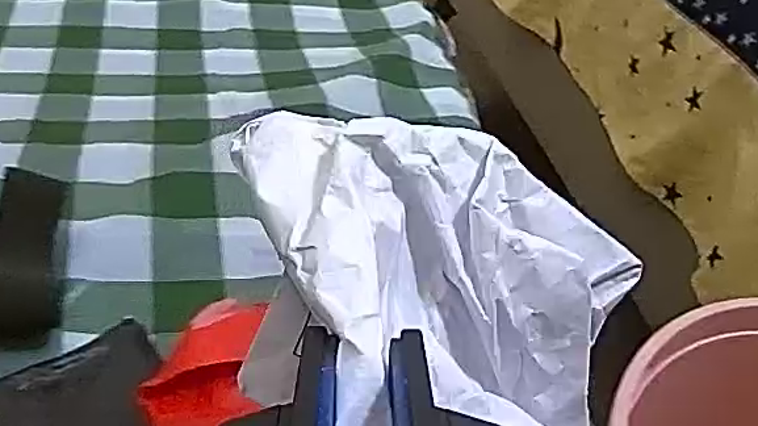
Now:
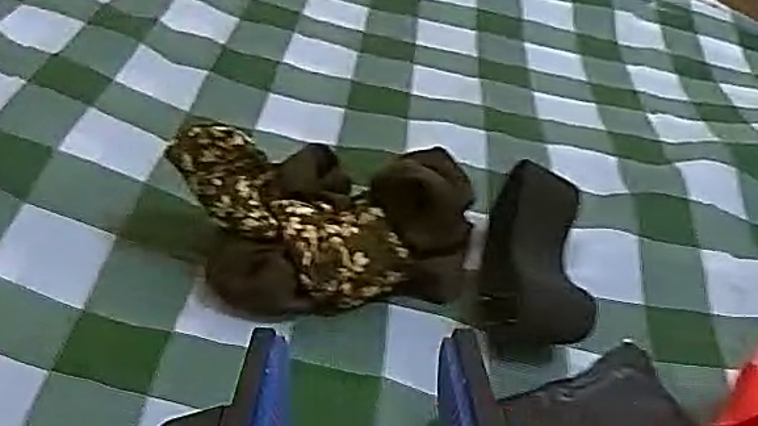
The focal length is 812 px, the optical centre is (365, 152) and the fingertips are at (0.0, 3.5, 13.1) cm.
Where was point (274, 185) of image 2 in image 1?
out of view
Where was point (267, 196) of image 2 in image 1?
out of view
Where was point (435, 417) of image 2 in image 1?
out of view
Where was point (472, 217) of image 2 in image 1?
out of view
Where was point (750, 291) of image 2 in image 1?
[269, 251]
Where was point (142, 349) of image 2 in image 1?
out of view
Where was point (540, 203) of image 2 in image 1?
[23, 204]
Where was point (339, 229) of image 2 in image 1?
out of view
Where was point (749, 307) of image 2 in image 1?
[266, 266]
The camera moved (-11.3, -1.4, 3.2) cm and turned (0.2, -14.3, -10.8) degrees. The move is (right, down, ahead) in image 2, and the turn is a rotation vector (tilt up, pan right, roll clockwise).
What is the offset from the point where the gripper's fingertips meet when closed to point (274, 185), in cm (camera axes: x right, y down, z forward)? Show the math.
Same point in image 1: out of view, so can't triangulate
Depth by eye ≈ 24.5 cm
Right of the camera = (x − centre x) × depth ÷ focal length = (274 − 365) × 24.5 ÷ 812 = -2.7 cm
Down from the camera = (y − centre y) × depth ÷ focal length = (185 − 152) × 24.5 ÷ 812 = 1.0 cm
Offset = (right, down, depth) − fingertips = (-2.7, 1.0, 24.5) − (0.0, 3.5, 13.1) = (-2.7, -2.5, 11.4) cm
Would the fingertips close on that exact spot? no
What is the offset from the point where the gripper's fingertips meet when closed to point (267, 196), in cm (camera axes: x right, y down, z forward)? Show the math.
Same point in image 1: out of view, so can't triangulate
Depth by eye ≈ 24.2 cm
Right of the camera = (x − centre x) × depth ÷ focal length = (267 − 365) × 24.2 ÷ 812 = -2.9 cm
Down from the camera = (y − centre y) × depth ÷ focal length = (196 − 152) × 24.2 ÷ 812 = 1.3 cm
Offset = (right, down, depth) − fingertips = (-2.9, 1.3, 24.2) − (0.0, 3.5, 13.1) = (-2.9, -2.2, 11.1) cm
Would the fingertips close on that exact spot? no
